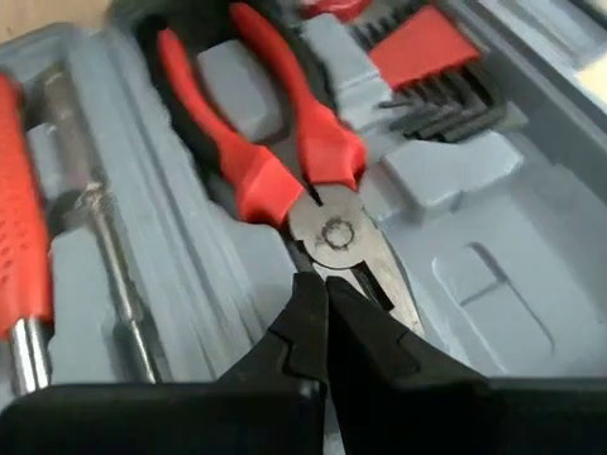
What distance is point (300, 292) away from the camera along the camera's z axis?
0.09 meters

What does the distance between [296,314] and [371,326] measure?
0.01m

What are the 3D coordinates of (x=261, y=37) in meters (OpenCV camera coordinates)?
(-0.014, -0.065, 0.139)

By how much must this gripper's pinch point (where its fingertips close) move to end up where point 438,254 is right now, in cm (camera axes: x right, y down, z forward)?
(3.5, -1.1, 1.8)

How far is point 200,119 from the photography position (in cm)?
12.6

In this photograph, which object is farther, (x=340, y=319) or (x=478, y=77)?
(x=478, y=77)

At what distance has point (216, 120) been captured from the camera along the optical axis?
12.7 centimetres

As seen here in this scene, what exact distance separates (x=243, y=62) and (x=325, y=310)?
9.6cm

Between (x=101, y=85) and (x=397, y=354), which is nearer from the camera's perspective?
(x=397, y=354)

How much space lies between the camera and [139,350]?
4.02 inches

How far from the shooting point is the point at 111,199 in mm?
115

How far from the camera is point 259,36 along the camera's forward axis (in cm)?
13.8

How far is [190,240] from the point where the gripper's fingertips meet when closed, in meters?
0.04

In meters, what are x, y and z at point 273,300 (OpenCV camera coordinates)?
(-0.008, 0.019, 0.105)

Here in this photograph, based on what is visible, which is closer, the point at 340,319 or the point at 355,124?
the point at 340,319

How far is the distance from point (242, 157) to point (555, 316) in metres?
0.10

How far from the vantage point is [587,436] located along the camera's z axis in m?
0.04

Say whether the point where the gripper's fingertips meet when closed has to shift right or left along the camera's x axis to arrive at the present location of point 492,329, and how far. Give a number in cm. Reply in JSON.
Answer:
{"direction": "right", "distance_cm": 4.8}

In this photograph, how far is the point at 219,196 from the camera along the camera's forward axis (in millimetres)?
121

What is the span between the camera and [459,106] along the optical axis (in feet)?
0.46

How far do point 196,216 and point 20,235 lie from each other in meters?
0.05

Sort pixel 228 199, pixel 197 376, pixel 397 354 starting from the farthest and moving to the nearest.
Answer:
pixel 228 199 > pixel 197 376 > pixel 397 354

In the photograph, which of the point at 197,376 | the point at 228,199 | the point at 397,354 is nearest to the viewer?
the point at 397,354

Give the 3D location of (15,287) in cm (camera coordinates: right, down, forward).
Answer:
(-7.4, 1.5, 10.1)

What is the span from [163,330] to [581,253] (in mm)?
124

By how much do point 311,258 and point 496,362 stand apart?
0.06m

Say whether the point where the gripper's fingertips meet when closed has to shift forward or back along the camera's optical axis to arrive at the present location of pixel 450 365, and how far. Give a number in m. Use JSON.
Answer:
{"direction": "back", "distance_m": 0.046}
